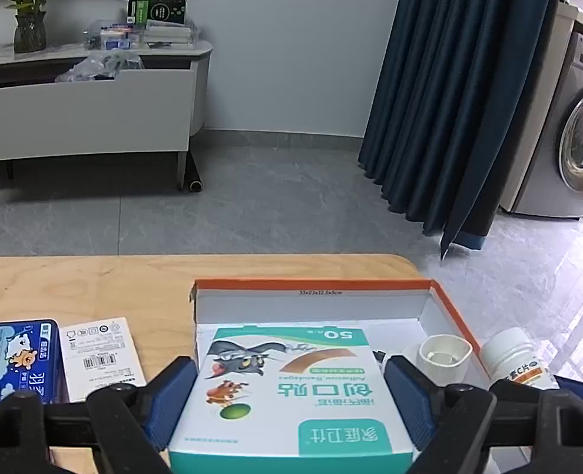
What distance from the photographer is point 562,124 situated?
1.468 meters

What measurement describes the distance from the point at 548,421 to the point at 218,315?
1.068ft

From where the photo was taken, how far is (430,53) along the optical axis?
1.281 metres

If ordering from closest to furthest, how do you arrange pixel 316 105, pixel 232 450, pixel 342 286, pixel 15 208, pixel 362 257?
pixel 232 450
pixel 342 286
pixel 362 257
pixel 15 208
pixel 316 105

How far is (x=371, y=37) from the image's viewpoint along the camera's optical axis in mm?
1608

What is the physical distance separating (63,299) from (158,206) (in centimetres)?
93.8

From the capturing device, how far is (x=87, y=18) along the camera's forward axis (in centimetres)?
127.5

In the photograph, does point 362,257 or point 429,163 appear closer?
point 362,257

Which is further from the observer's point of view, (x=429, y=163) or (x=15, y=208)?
(x=429, y=163)

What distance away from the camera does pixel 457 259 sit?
4.325 feet

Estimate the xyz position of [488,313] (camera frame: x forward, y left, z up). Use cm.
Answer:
(110.7, -54.2, -20.5)

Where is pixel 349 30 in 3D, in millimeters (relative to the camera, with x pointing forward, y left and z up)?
(1575, -225, 810)

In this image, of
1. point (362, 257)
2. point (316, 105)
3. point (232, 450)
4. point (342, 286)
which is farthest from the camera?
point (316, 105)

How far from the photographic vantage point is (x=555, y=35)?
51.90 inches

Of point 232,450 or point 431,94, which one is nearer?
point 232,450

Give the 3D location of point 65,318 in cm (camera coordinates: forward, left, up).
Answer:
(35.6, 20.6, -7.1)

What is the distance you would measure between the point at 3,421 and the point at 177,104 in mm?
1142

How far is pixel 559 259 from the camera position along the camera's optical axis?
147.2 centimetres

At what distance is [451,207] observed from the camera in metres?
1.333

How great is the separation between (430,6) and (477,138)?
521 mm

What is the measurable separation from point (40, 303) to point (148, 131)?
857 mm

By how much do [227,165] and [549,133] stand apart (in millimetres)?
1263

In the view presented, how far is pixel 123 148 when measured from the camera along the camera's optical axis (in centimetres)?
113.6
